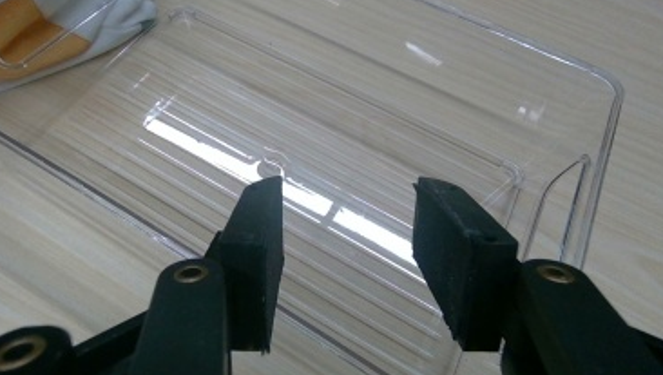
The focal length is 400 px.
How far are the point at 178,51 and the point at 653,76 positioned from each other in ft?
1.09

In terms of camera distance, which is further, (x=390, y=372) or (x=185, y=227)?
(x=185, y=227)

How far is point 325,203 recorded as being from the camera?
0.21 meters

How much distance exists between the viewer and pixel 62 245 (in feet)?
0.62

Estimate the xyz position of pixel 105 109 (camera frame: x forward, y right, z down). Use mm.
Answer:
(229, -135, -47)

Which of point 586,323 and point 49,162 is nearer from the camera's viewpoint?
point 586,323

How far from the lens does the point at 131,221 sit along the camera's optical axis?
0.653 ft

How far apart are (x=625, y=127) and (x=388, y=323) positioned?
0.687 ft

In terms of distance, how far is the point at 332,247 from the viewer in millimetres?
204

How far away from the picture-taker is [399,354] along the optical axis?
0.600 feet

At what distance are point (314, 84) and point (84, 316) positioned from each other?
180 millimetres

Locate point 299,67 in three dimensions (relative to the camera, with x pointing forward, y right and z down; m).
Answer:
(0.259, -0.021, -0.079)

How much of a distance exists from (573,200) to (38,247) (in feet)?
0.95

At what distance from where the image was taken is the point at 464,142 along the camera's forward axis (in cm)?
24.4

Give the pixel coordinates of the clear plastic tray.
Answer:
(441, 84)

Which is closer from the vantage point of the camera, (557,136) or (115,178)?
(115,178)

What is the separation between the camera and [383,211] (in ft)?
0.71

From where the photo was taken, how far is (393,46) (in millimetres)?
277
